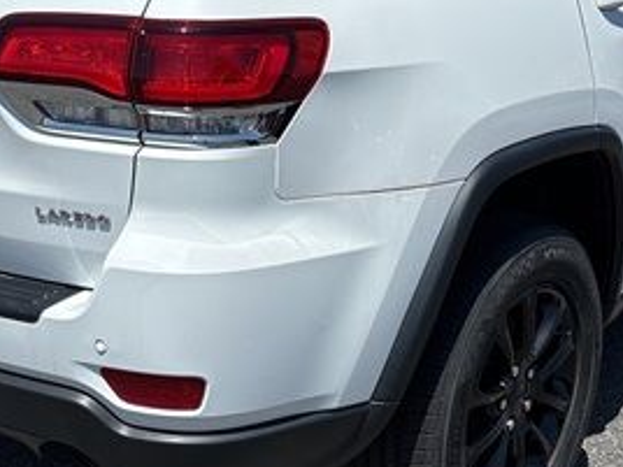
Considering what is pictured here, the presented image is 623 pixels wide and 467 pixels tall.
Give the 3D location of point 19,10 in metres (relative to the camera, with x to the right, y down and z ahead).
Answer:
(-0.54, -0.41, 2.16)

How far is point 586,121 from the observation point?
2776 mm

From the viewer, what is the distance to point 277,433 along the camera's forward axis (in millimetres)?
2253

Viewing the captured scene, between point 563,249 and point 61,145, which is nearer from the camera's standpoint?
point 61,145

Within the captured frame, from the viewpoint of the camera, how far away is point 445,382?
2.53 metres

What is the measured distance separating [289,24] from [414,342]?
0.70m

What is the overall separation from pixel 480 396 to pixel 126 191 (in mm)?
1041

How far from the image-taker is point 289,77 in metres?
2.11

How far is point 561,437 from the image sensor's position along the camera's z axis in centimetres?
304

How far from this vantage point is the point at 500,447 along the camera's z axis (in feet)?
9.31

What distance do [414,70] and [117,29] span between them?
23.5 inches

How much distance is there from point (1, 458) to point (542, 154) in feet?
5.63

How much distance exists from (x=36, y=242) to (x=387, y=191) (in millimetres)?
681

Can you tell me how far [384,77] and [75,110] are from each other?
59 cm

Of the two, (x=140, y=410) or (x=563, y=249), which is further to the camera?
(x=563, y=249)

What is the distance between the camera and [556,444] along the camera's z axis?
9.94 ft

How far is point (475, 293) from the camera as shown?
2.57 meters

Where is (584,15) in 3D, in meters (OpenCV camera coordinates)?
(0.64, -0.51, 2.78)

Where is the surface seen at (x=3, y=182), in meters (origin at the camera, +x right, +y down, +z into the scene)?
(-0.60, -0.10, 2.26)

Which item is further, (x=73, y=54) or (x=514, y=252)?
(x=514, y=252)

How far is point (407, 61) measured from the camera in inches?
90.0
